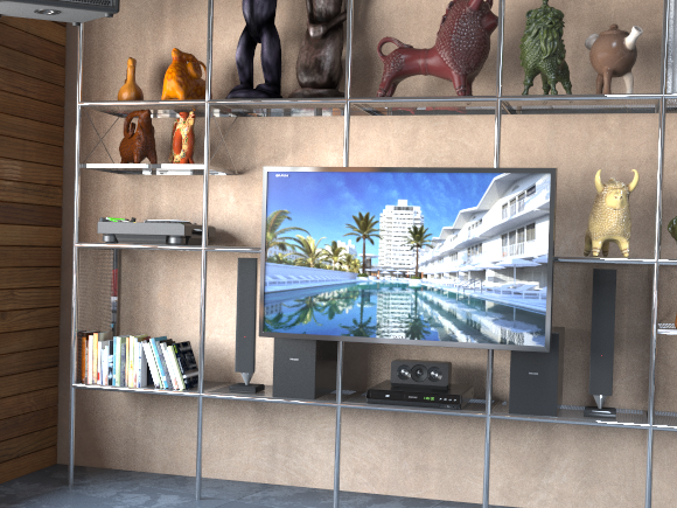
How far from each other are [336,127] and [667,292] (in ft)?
4.80

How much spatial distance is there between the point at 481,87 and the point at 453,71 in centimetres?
35

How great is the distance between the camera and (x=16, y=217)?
4.28 m

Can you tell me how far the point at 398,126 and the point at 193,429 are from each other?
1.56 m

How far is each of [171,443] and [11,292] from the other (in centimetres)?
94

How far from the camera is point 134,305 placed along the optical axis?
453 centimetres

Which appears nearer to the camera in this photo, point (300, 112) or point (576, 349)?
point (576, 349)

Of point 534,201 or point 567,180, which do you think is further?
point 567,180

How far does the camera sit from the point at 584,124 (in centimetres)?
402

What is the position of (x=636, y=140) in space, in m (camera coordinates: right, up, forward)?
(1.14, 0.43, 3.97)

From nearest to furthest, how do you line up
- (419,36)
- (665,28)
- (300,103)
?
1. (665,28)
2. (300,103)
3. (419,36)

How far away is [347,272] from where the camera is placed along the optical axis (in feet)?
12.4

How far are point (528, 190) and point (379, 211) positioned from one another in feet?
1.74

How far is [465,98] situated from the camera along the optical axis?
377cm

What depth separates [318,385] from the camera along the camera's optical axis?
3975 mm

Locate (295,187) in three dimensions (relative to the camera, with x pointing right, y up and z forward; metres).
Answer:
(-0.16, 0.25, 3.83)

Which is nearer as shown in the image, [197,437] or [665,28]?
[665,28]

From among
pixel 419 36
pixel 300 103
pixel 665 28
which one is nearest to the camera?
pixel 665 28

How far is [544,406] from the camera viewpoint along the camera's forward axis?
370 centimetres

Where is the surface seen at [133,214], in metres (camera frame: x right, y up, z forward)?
(-0.90, 0.17, 4.53)

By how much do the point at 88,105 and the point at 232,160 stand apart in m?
0.64

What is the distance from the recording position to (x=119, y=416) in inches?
179

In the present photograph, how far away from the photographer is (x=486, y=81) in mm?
4126
